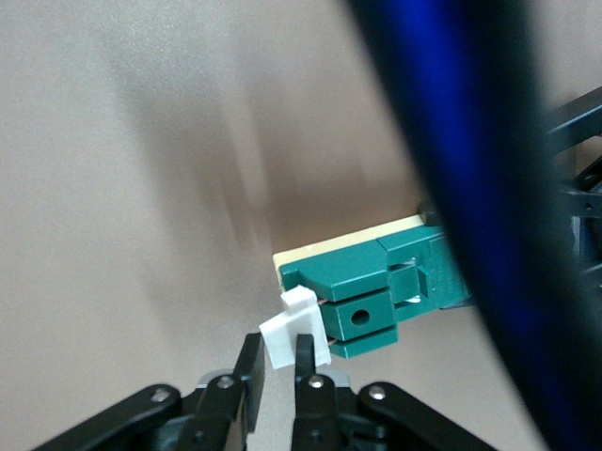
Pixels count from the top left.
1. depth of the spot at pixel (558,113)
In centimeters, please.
The spot at pixel (558,113) is at a depth of 19.2 centimeters.
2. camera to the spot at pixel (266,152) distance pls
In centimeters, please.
The z-distance from the camera to the spot at pixel (266,152) is 17.9 centimeters.
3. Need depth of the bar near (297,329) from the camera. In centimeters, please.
The camera depth at the bar near (297,329) is 15.7 centimeters.
